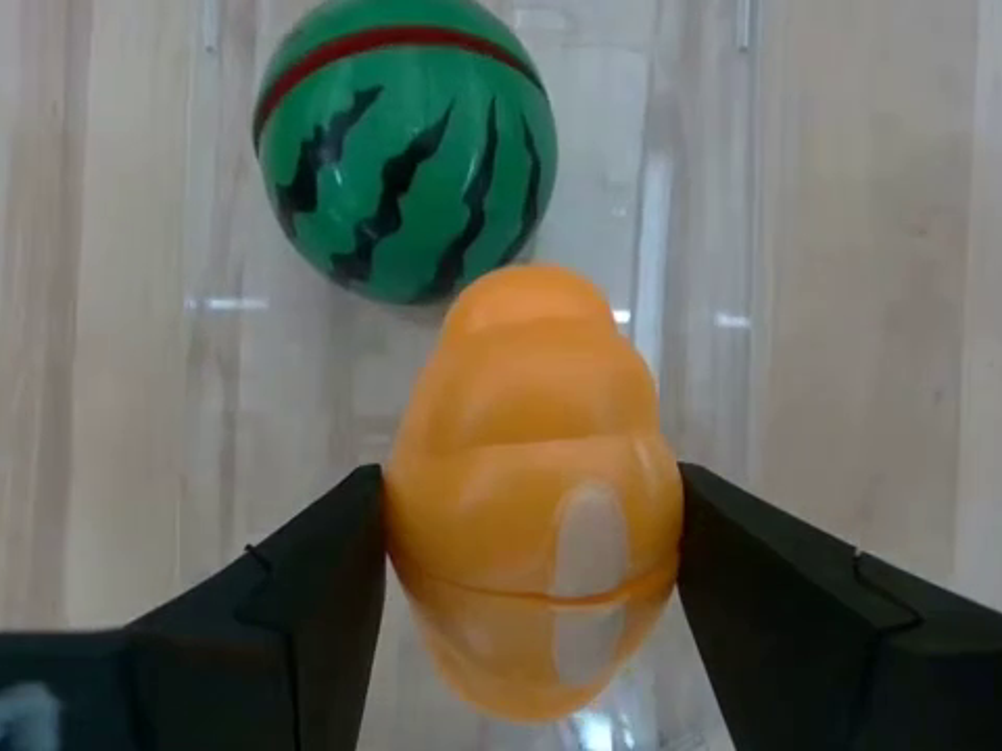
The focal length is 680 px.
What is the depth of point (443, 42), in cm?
11.7
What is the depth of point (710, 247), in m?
0.17
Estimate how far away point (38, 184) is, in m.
0.18
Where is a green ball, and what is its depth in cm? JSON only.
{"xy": [401, 147], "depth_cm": 11.5}
